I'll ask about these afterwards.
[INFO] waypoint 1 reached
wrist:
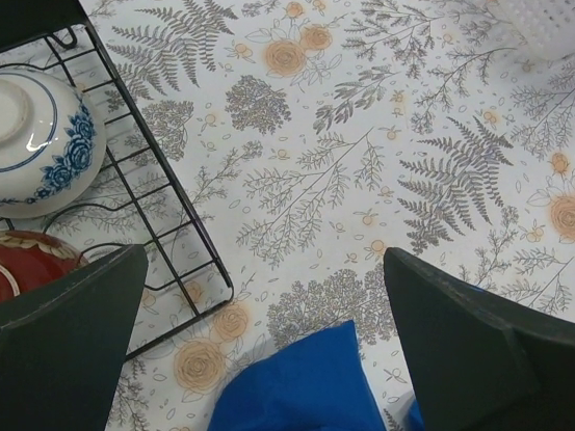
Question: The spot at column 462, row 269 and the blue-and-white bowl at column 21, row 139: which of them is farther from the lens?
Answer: the spot at column 462, row 269

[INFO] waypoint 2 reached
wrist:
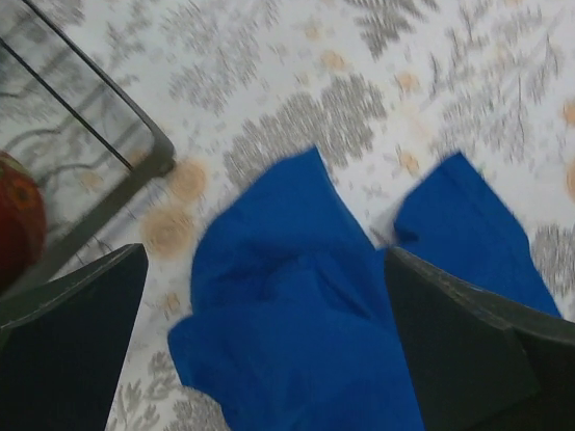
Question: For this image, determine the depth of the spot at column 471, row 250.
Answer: 30.5 cm

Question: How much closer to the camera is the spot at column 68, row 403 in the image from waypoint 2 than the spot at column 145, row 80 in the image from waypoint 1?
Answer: 27.3 cm

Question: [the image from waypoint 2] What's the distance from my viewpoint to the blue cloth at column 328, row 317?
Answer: 24.8 cm

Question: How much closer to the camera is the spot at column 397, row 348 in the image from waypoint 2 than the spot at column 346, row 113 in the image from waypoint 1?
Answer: 14.1 cm

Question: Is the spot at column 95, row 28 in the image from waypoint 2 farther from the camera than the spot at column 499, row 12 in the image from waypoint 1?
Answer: nope

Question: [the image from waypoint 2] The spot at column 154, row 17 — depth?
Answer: 29.8 cm

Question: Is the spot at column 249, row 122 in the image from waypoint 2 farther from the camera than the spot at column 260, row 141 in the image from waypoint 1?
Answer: nope

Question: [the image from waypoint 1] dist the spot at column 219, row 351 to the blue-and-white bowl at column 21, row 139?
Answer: 21.0 cm

